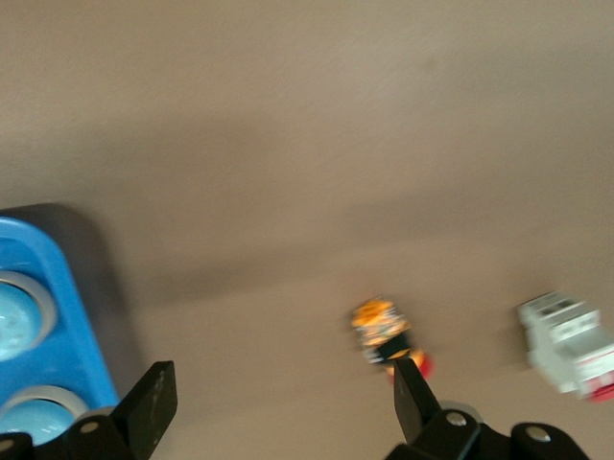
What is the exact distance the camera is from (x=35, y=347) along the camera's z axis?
295 mm

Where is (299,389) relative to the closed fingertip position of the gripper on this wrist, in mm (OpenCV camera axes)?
(2, 87, 179)

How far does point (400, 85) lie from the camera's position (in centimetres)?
27.1

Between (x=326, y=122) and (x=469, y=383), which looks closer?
(x=326, y=122)

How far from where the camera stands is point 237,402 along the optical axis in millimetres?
338

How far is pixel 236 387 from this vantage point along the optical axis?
33.3 cm

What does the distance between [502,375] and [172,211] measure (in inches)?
13.80

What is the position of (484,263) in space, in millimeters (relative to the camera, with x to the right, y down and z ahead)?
(156, 28, 327)

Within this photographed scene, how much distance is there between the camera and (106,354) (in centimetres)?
30.7

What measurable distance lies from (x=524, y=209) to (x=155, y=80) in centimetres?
30.7

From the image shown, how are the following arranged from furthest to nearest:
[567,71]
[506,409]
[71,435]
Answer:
[506,409], [567,71], [71,435]

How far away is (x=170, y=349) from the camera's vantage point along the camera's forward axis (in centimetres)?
31.2

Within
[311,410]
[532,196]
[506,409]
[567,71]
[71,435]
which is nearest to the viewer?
[71,435]

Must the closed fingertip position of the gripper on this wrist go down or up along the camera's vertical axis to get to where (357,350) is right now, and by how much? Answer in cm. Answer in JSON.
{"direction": "down", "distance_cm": 4.9}

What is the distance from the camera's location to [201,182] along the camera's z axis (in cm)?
27.3

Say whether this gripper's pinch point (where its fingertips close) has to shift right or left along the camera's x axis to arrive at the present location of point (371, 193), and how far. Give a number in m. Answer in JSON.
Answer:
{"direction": "right", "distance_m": 0.060}

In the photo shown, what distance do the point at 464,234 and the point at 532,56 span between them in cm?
14.5

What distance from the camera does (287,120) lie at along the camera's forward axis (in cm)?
26.8

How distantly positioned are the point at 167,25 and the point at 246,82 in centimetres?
6.0

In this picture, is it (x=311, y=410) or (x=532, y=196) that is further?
(x=311, y=410)

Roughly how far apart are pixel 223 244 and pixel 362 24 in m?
0.19

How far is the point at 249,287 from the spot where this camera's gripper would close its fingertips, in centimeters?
14.6

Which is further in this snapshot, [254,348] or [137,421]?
[254,348]

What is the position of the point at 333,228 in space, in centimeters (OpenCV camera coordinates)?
(1.9, -0.2, 29.8)

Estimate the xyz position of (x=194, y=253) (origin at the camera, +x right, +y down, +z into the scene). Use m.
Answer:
(-0.089, 0.017, 0.289)

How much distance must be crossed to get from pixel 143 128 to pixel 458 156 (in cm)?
23.7

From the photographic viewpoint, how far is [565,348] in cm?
30.7
